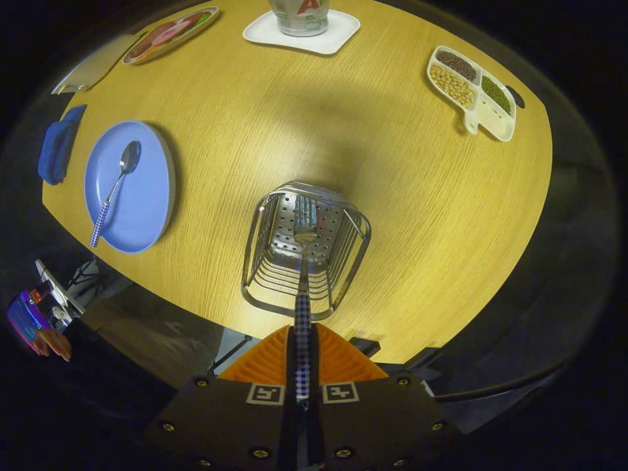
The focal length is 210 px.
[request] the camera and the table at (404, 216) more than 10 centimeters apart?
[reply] yes
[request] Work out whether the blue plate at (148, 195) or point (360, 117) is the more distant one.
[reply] It's the blue plate at (148, 195).
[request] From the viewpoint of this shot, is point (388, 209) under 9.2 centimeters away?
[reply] no
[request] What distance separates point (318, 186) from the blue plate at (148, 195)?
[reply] My estimate is 22.8 centimeters.
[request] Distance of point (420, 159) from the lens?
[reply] 20.5 centimeters.
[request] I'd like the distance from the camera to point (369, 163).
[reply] 21.1 centimeters, roughly.
